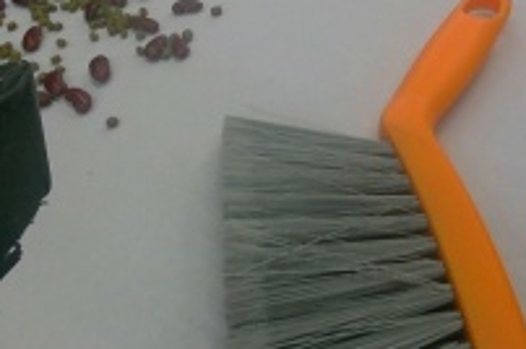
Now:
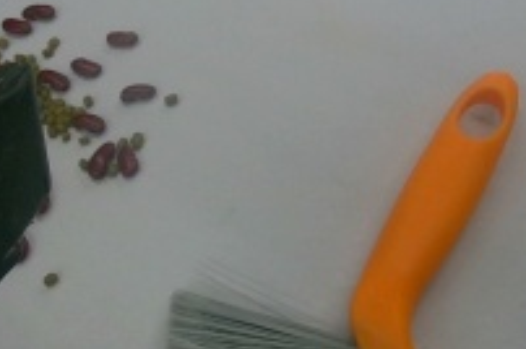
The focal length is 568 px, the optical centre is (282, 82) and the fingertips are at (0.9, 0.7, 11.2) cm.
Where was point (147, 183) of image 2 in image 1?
[196, 63]
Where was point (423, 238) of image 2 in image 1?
[440, 76]
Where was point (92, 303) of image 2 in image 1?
[149, 138]
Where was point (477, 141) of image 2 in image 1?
[482, 21]
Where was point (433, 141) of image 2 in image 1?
[444, 23]
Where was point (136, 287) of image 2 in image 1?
[189, 127]
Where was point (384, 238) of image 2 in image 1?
[406, 81]
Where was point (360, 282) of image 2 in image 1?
[388, 109]
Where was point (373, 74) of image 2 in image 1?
out of view
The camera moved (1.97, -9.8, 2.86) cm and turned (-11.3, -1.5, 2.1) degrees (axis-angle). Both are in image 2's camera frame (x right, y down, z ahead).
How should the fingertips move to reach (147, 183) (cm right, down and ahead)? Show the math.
Same point in image 1: (196, 63)
Lens distortion: small
With the camera's turn undone = (196, 63) rotated by (11.3, 1.5, -2.1) degrees = (206, -48)
Disparity in y = -48 - 183 = -231 px
Pixels from centre = -48 - 82 = -130 px
Depth = (focal length * move down - pixels from centre * move ahead) / disparity = (568 * (-9.8) - (-130) * 2.86) / (-231) = (-5566.4 - (-371.8)) / (-231) = -5194.6 / (-231) = 22.5 cm
Right of the camera = (x - centre x) * depth / focal length = (147 - 282) * 22.5 / 568 = -5.3 cm
Down from the camera = (y - centre y) * depth / focal length = (183 - 82) * 22.5 / 568 = 4.0 cm
Offset = (right, down, depth) - fingertips = (-5.3, 4.0, 22.5) - (0.9, 0.7, 11.2) = (-6.2, 3.3, 11.3) cm
Between the fingers? no
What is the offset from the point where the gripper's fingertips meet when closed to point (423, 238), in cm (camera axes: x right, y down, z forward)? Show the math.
Same point in image 1: (440, 76)
Lens distortion: small
With the camera's turn undone = (440, 76) rotated by (11.3, 1.5, -2.1) degrees = (458, -45)
Disparity in y = -45 - 238 = -283 px
Pixels from centre = -45 - 82 = -127 px
Depth = (focal length * move down - pixels from centre * move ahead) / disparity = (568 * (-9.8) - (-127) * 2.86) / (-283) = (-5566.4 - (-363.22)) / (-283) = -5203.18 / (-283) = 18.4 cm
Right of the camera = (x - centre x) * depth / focal length = (423 - 282) * 18.4 / 568 = 4.6 cm
Down from the camera = (y - centre y) * depth / focal length = (238 - 82) * 18.4 / 568 = 5.1 cm
Offset = (right, down, depth) - fingertips = (4.6, 5.1, 18.4) - (0.9, 0.7, 11.2) = (3.7, 4.4, 7.2) cm
Between the fingers? no
